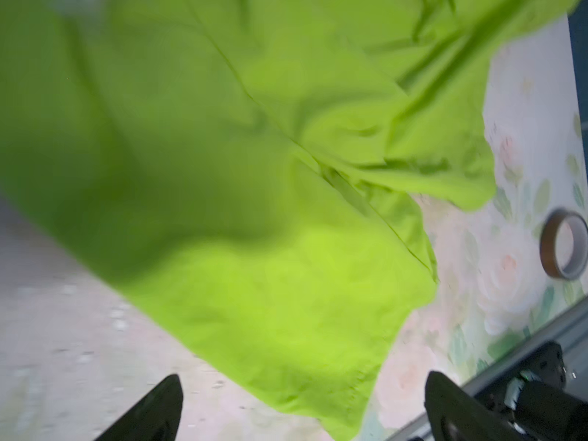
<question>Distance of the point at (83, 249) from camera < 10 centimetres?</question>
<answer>no</answer>
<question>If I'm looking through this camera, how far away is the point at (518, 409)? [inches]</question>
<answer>11.0 inches</answer>
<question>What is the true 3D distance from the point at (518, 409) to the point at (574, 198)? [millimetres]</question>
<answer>308 millimetres</answer>
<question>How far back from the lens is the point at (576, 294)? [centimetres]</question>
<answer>37.5 centimetres</answer>
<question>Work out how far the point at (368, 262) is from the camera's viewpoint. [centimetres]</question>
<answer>22.2 centimetres</answer>
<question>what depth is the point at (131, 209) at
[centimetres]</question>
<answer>17.4 centimetres</answer>
